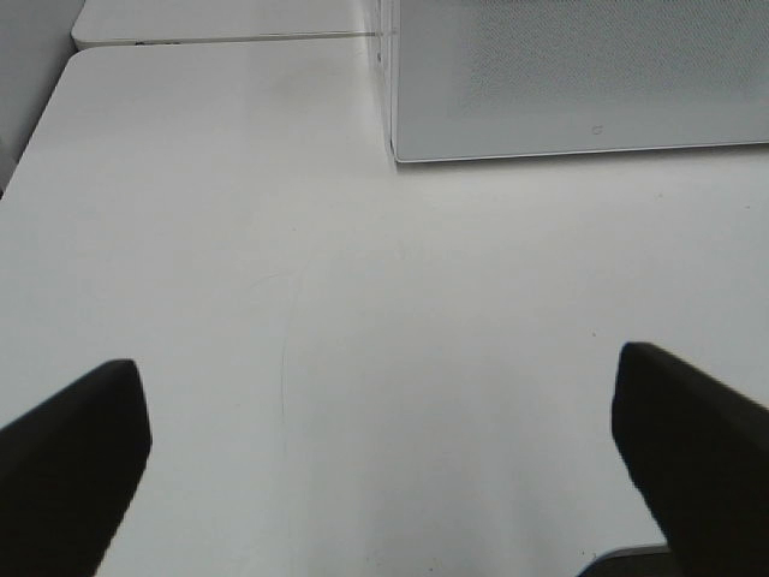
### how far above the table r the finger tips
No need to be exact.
~0.24 meters

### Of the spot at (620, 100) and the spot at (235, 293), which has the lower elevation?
the spot at (235, 293)

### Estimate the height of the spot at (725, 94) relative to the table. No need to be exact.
~0.06 meters

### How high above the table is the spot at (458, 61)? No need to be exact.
~0.11 meters

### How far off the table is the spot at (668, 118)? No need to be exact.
~0.04 meters

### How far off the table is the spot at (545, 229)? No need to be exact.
~0.00 meters

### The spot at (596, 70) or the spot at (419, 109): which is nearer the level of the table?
the spot at (419, 109)

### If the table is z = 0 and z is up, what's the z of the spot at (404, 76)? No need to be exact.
~0.10 meters

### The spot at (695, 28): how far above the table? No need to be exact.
~0.12 meters

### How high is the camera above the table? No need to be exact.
~0.36 meters

